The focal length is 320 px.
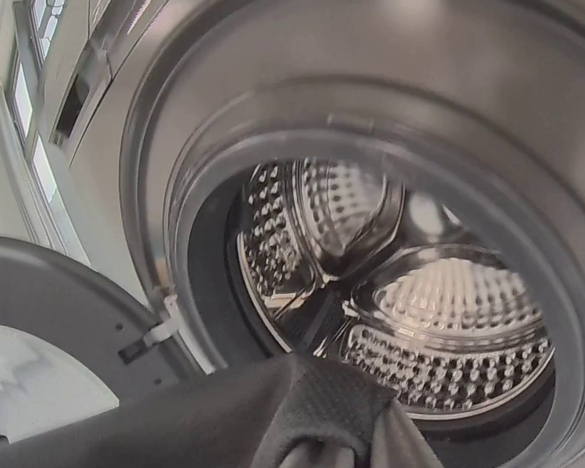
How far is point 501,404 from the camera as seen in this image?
22.4cm

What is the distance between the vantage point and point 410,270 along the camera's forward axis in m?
0.48

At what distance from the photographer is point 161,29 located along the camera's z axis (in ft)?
0.57

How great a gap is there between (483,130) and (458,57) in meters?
0.03

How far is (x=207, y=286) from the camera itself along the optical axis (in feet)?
0.98

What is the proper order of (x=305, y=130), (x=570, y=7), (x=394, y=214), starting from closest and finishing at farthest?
(x=570, y=7) < (x=305, y=130) < (x=394, y=214)

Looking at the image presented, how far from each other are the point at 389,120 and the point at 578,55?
3.00 inches

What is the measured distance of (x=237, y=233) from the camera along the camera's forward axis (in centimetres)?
30.5

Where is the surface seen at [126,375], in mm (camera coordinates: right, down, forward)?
(-169, 139, 299)

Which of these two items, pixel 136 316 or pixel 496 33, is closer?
pixel 496 33

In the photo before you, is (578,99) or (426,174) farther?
(426,174)

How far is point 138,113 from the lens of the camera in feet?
0.73

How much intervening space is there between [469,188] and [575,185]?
42mm

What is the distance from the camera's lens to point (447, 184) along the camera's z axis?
0.389 ft

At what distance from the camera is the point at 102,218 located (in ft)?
1.11

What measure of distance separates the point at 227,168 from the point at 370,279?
1.336 ft

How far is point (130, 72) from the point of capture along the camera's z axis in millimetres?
207

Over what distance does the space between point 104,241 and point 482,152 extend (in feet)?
1.29

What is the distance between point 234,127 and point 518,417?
0.29m

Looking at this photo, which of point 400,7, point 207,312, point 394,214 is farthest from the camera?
point 394,214

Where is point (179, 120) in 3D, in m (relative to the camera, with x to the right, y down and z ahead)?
(-0.076, -0.074, 0.205)

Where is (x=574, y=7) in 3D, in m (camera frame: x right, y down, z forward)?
(0.086, -0.073, 0.063)

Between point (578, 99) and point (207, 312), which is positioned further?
point (207, 312)
